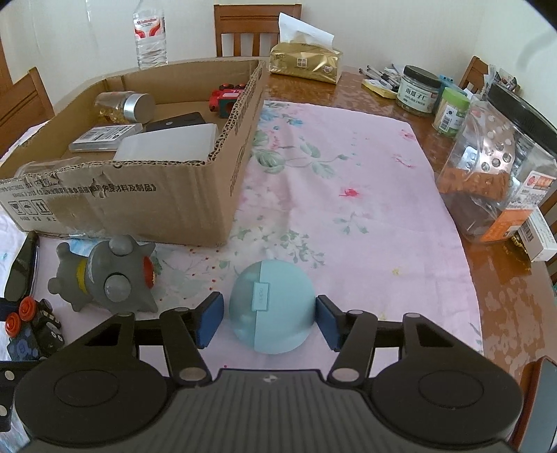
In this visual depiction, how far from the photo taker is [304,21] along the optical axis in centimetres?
86.2

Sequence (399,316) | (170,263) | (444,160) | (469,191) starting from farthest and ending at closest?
(444,160) > (469,191) > (170,263) > (399,316)

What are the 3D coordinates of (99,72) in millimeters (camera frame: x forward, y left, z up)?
(1020, 990, 966)

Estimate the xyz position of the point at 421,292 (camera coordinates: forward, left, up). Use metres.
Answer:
(0.168, -0.113, -0.040)

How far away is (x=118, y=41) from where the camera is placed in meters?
0.891

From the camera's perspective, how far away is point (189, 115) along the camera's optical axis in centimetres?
26.8

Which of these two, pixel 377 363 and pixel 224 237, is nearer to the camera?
pixel 377 363

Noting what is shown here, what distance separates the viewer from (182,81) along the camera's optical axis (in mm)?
296

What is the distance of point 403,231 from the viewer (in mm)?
203

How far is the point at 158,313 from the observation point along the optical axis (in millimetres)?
157

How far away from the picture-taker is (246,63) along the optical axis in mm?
279

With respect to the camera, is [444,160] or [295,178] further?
[444,160]

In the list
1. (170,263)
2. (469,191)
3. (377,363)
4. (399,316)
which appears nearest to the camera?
(377,363)

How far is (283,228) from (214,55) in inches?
48.74

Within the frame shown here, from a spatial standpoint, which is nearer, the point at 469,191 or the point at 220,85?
the point at 469,191

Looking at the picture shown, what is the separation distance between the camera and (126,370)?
0.051 metres

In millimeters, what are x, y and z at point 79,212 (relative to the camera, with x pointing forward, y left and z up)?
(156, 144, 20)

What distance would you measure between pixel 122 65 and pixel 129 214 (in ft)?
4.790

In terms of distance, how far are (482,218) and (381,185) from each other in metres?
0.110

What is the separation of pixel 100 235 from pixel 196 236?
0.087 metres

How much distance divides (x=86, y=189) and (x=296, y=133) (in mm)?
230

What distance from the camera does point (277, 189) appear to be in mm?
226

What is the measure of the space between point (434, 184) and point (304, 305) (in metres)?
0.220
